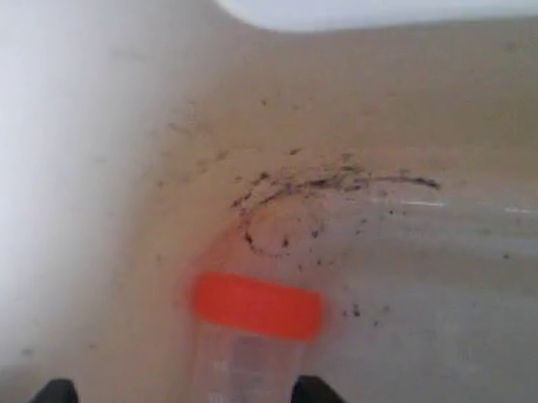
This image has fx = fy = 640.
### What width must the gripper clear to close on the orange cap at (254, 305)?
0.5 inches

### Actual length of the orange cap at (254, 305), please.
1.4 inches

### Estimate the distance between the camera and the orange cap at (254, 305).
6.4 inches

